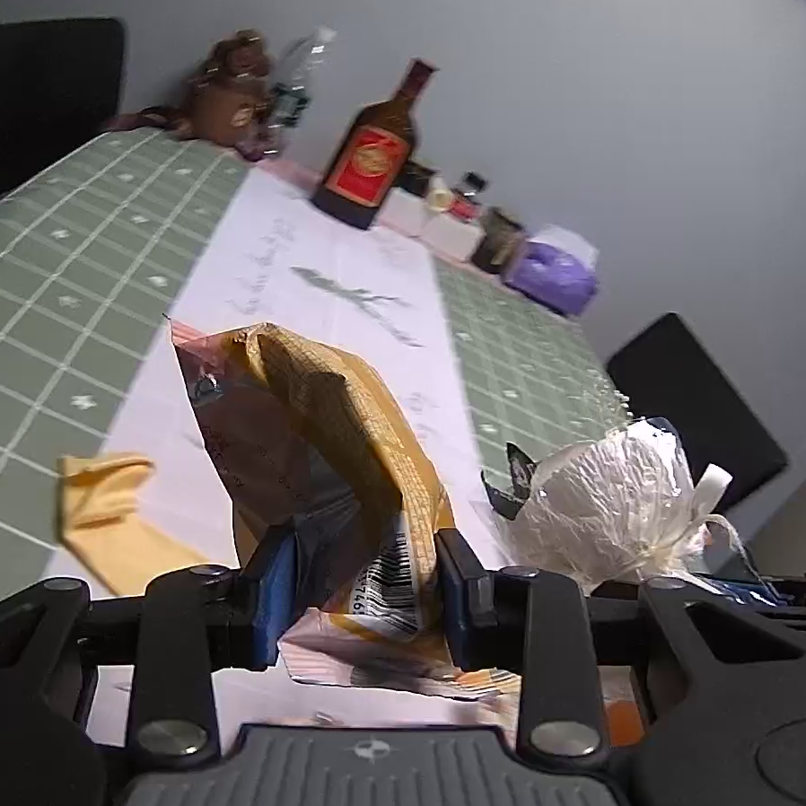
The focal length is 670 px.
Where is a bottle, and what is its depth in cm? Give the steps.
Pixel: (379, 142)
Edge pixels: (352, 124), (409, 156)
Apparent span = sqrt((409 - 352)**2 + (156 - 124)**2) = 65 px
Physical span ~ 8.9 cm
Distance from the camera = focal length * physical span / apparent span = 670 * 8.9 / 65 = 91.7 cm
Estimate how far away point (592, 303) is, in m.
1.193
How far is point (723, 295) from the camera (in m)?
1.189
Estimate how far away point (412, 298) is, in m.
0.818
